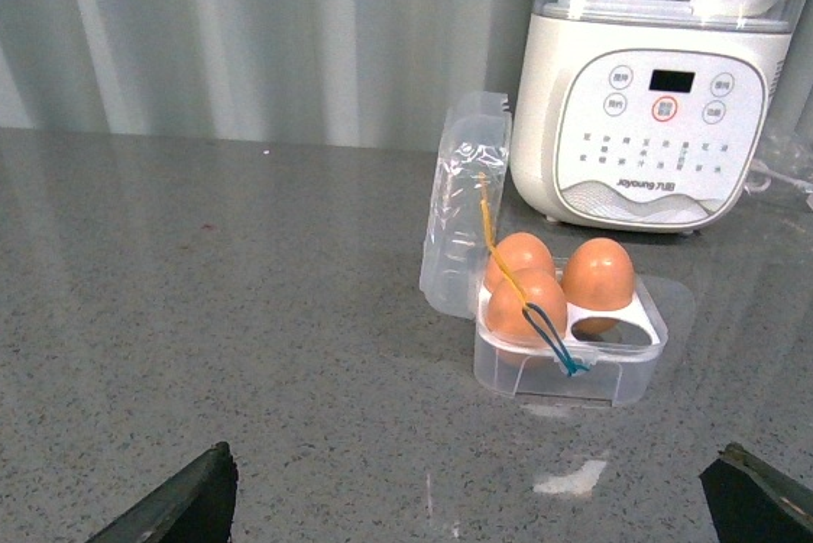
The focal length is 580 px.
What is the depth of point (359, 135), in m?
0.739
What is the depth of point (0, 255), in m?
0.434
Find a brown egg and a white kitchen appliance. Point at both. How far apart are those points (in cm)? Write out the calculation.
Brown egg: pixel (521, 251), depth ≈ 32.9 cm
White kitchen appliance: pixel (648, 81), depth ≈ 43.0 cm
Gap across the image ≈ 18.3 cm
Depth gap = 43.0 - 32.9 = 10.1 cm
Straight-line distance = √(gap across the image² + depth gap²) = √(18.3² + 10.1²) = 20.9 cm
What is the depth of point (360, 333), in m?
0.360
